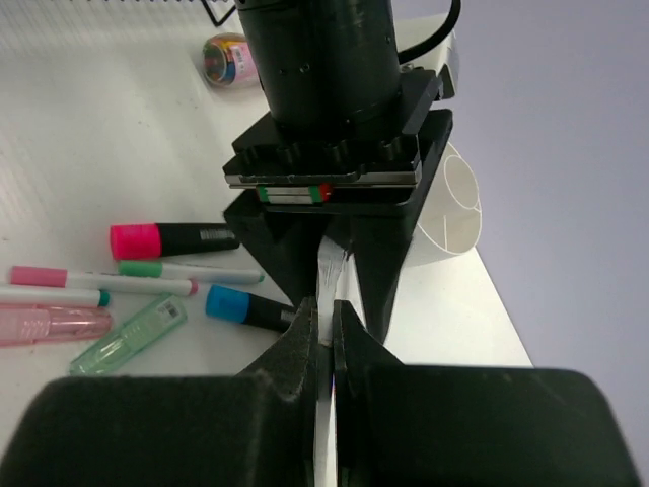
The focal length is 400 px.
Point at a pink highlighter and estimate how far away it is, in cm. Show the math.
Pixel: (25, 325)
Edge pixels: (56, 307), (56, 341)
Apparent size = 341 - 307 = 34 px
Real size ≈ 2.2 cm
Depth = focal length * real size / apparent size = 400 * 2.2 / 34 = 25.9 cm
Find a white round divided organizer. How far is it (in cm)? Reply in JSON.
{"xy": [449, 225], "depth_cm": 43.8}
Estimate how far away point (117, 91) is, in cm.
33.2
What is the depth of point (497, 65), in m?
0.517
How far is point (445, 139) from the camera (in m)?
0.191
